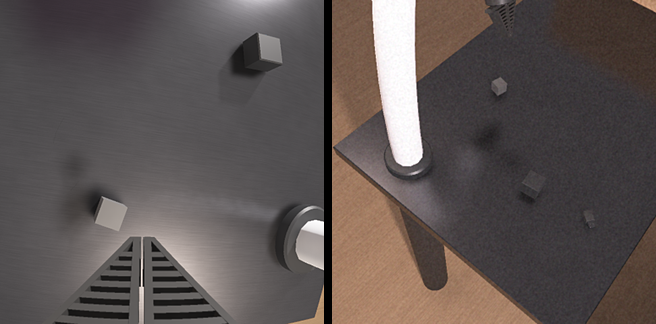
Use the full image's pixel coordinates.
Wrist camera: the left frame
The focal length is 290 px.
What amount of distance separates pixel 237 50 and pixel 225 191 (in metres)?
0.165

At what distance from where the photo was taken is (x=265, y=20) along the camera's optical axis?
336mm

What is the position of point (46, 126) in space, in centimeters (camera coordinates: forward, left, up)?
(26.1, 11.0, 3.4)

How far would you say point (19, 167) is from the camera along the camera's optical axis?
25.3 centimetres

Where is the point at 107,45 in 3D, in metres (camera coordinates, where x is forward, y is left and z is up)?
(0.278, 0.055, 0.119)

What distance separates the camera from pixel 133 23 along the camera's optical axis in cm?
28.6

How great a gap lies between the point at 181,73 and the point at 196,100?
3.3 cm

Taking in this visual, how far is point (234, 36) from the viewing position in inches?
12.64

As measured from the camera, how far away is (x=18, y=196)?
25.2 cm

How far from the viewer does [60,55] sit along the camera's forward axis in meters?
0.264

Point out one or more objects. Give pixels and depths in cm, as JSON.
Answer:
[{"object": "block", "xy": [110, 213], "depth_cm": 25.5}, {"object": "cube", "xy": [262, 52], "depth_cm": 29.2}]

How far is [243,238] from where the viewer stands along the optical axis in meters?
0.321

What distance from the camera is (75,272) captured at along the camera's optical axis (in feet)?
0.875

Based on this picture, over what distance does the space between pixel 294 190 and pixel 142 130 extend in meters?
0.208
